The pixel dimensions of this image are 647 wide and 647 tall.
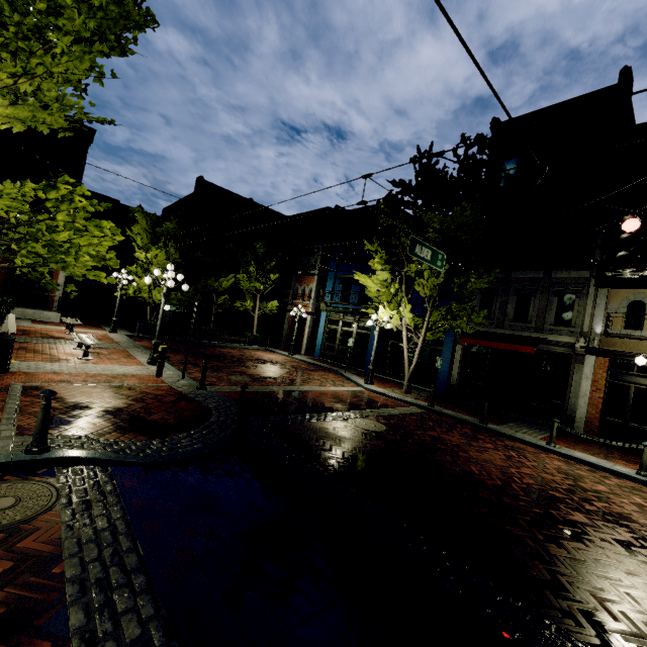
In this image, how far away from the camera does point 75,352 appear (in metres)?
11.6

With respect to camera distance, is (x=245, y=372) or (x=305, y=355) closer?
(x=245, y=372)

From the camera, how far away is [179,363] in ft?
44.5

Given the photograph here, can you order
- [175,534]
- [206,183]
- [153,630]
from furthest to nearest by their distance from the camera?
[206,183]
[175,534]
[153,630]

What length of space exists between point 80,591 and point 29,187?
4.57 meters

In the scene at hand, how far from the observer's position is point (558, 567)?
13.7ft

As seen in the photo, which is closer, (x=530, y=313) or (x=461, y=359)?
(x=530, y=313)

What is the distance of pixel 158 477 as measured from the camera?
4.63 meters

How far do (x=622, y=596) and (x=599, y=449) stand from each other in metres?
8.86

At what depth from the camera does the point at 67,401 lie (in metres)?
6.64

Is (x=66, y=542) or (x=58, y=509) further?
(x=58, y=509)

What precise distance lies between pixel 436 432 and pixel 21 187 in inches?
410

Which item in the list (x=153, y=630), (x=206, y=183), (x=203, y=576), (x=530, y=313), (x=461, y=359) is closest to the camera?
(x=153, y=630)

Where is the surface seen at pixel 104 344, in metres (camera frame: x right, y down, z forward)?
(-9.64, 0.91, 14.25)

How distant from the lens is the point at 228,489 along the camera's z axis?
4637 millimetres

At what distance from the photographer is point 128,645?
236cm

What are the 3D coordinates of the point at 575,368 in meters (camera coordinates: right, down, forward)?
(10.24, 1.83, 13.13)

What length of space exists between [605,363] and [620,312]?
6.91 ft

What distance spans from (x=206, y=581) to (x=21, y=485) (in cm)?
277

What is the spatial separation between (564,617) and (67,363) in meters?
12.2

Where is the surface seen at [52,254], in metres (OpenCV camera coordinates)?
(-4.05, -1.03, 4.83)

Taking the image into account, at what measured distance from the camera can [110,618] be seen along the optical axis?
2533mm

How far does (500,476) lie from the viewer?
700 centimetres
